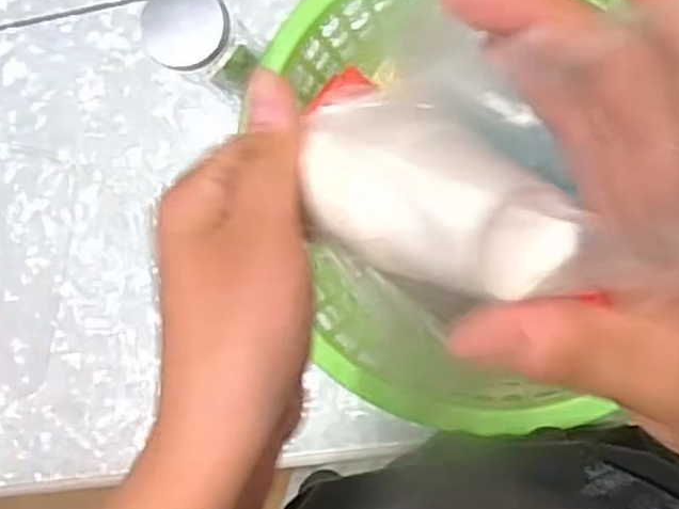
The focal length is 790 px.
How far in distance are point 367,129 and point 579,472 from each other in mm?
196

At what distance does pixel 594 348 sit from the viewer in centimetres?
19.3

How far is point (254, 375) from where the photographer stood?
249 mm

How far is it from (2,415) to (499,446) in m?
0.445

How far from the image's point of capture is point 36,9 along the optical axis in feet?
2.134

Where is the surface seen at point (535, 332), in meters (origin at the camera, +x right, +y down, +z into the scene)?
(0.047, 0.019, 0.190)

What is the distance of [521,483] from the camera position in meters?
0.349

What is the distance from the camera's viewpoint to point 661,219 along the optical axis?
207 millimetres

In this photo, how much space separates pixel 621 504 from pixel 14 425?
19.62 inches

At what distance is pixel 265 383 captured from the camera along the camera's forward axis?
0.822ft

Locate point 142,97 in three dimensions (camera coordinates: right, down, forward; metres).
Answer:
(-0.161, -0.128, 0.637)

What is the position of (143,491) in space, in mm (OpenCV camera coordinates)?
(-65, 78, 258)

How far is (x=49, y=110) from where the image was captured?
642 millimetres

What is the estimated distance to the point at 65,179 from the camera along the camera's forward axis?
646 mm

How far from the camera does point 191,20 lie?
460mm

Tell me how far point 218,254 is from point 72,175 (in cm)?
43.2
